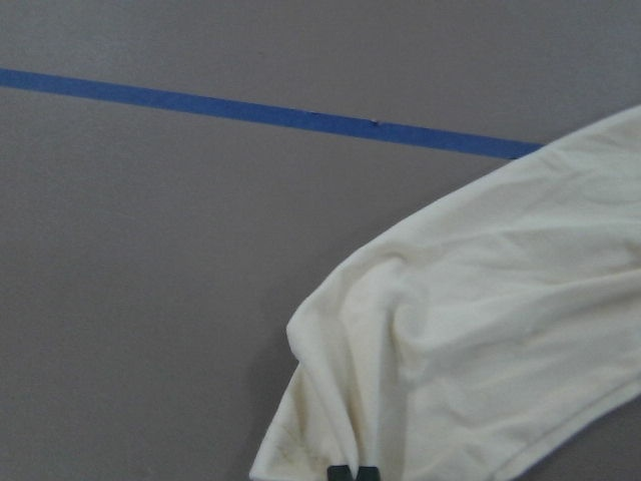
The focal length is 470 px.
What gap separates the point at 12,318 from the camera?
0.196m

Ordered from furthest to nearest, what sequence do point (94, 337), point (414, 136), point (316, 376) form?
1. point (414, 136)
2. point (94, 337)
3. point (316, 376)

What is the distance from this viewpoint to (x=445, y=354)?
181mm

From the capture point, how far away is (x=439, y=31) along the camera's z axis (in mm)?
234

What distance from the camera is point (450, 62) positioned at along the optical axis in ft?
0.749

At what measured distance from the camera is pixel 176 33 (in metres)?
0.237

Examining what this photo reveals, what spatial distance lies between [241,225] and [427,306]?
0.284 feet

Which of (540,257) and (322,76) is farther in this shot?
(322,76)

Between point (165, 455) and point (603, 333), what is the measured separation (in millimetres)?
180

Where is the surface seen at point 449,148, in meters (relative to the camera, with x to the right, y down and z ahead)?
(0.059, -0.043, 0.215)

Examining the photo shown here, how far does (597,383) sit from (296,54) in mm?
198

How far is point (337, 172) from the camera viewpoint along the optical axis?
0.697 ft

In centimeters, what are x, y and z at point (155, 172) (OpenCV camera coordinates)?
(-7.6, -3.2, 21.4)

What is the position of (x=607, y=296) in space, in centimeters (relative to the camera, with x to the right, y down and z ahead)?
(11.7, 2.2, 18.9)

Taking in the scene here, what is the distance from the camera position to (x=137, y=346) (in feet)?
0.629

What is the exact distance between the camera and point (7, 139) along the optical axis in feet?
0.725

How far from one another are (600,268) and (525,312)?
40 mm

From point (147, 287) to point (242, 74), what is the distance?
0.112 m

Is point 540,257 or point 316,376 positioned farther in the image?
point 540,257

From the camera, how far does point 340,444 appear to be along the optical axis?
0.164 meters

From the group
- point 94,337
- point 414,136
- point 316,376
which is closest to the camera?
point 316,376

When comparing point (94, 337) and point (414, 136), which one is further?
point (414, 136)

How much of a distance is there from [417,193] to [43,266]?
16.7cm
